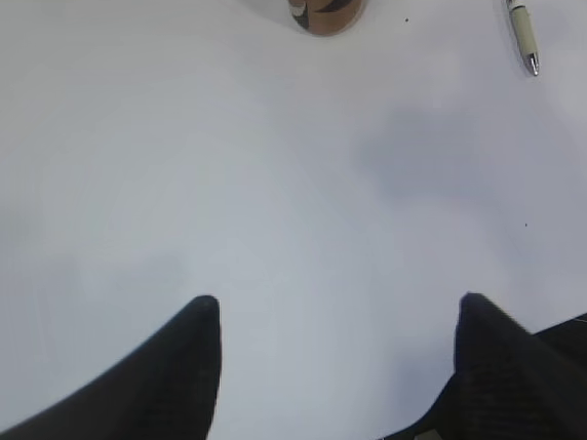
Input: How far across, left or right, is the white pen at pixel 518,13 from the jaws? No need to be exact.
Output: 14 cm to the right
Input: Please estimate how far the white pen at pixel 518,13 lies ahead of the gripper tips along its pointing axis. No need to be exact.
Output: 31 cm
